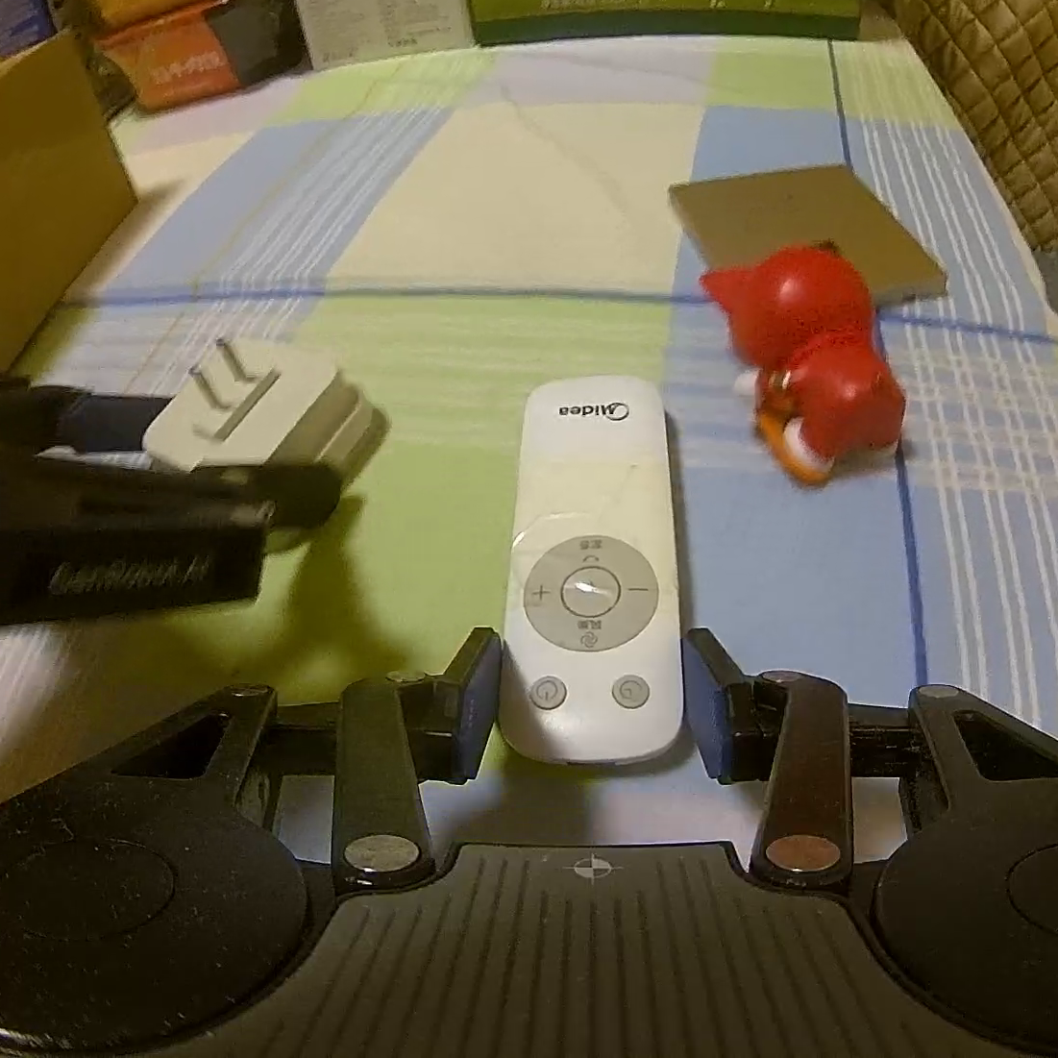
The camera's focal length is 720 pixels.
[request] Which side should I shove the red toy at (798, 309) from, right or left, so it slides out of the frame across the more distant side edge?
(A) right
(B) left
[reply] (A)
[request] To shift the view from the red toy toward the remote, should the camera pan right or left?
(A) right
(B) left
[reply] (B)
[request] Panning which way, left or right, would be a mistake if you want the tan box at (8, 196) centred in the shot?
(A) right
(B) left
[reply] (A)
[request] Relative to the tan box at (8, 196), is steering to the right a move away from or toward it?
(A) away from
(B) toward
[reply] (A)
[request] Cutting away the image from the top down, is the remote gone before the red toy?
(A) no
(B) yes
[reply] (A)
